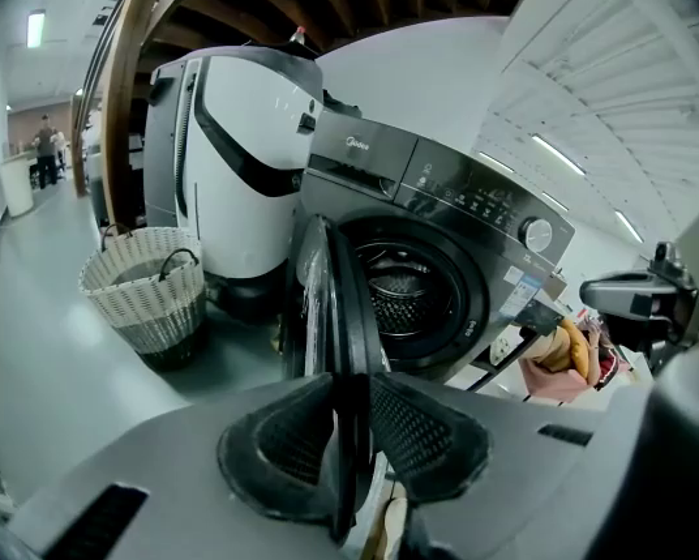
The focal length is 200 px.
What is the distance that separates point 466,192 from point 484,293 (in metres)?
0.216

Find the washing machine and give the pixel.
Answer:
(464, 225)

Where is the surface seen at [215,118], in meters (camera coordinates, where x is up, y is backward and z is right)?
(0.484, -0.421, -0.401)

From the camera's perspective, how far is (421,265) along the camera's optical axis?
42.2 centimetres

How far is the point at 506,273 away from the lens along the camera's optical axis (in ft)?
1.131

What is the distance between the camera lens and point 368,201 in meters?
0.367

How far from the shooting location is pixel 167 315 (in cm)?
45.7

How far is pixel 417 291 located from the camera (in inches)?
18.88

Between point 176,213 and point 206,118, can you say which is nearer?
point 206,118

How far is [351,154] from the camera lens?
0.336 meters

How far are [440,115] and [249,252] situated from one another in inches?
68.56

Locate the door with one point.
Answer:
(325,290)

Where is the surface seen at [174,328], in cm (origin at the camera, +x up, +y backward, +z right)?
(-15.5, -49.6, -55.6)

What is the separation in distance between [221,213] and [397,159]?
579 millimetres

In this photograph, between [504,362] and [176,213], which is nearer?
[176,213]

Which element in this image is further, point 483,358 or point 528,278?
point 483,358

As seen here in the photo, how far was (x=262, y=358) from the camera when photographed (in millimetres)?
754

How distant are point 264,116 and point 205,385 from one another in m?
0.944

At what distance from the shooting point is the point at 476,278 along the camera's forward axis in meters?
0.372
